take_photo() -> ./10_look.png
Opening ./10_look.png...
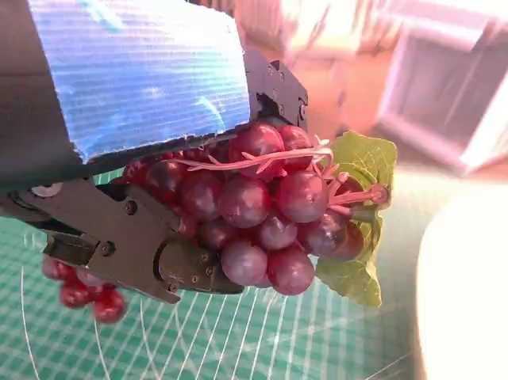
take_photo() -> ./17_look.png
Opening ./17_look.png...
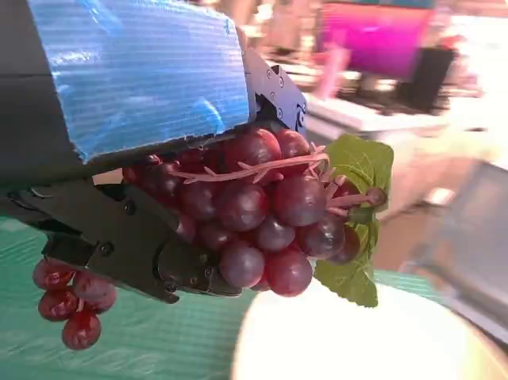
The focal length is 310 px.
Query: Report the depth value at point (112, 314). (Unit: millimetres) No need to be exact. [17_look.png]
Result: 304 mm
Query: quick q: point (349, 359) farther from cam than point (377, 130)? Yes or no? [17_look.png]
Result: No
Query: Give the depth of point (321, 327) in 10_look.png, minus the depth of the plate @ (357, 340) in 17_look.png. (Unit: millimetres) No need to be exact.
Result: -127 mm
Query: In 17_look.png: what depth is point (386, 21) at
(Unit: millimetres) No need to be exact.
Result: 1693 mm
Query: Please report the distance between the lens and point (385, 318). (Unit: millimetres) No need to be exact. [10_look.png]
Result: 197 mm
